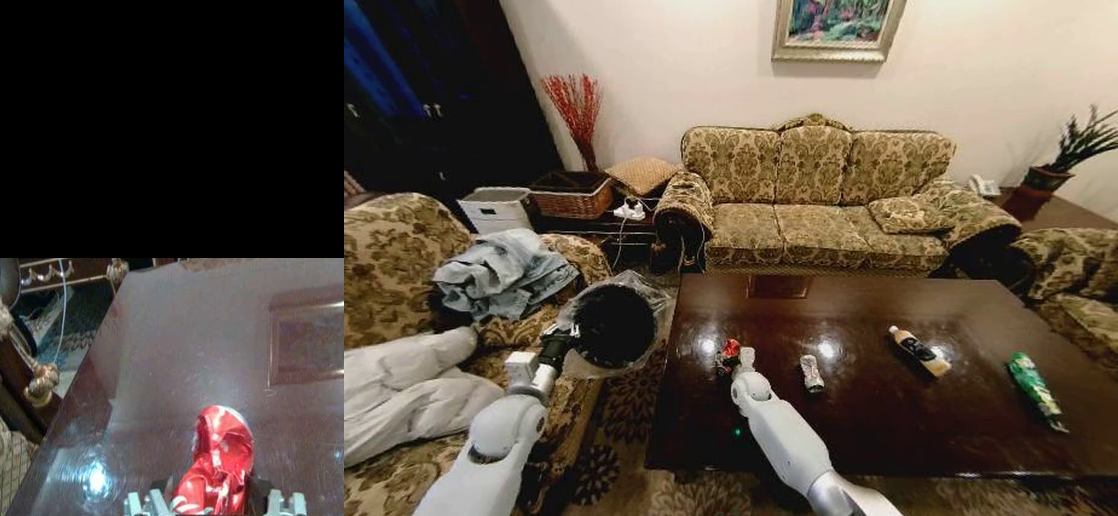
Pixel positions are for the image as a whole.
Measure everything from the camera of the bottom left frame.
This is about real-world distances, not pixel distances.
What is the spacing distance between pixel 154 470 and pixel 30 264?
153.5 cm

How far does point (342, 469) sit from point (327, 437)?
0.03 m

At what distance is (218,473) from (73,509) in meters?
0.15

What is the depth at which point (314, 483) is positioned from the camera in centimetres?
18.8

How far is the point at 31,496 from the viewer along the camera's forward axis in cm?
25.9

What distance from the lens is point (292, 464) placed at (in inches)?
7.98

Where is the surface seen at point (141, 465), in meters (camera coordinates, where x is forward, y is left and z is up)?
(0.248, 0.031, -0.060)

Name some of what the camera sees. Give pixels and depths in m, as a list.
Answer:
- crushed red can (215, 463): 0.189 m

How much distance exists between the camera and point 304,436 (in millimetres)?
217

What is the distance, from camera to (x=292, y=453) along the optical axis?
0.21 meters

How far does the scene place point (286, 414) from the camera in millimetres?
237

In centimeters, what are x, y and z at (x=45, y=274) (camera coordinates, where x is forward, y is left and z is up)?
(146.0, 69.5, 46.8)

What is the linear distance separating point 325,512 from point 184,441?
0.453 feet

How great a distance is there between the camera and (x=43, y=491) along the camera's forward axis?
0.851 ft

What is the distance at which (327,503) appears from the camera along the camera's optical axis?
0.18 metres

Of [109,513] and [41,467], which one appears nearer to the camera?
[109,513]

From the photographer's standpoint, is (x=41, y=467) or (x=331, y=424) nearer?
(x=331, y=424)

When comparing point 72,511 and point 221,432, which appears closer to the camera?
point 221,432
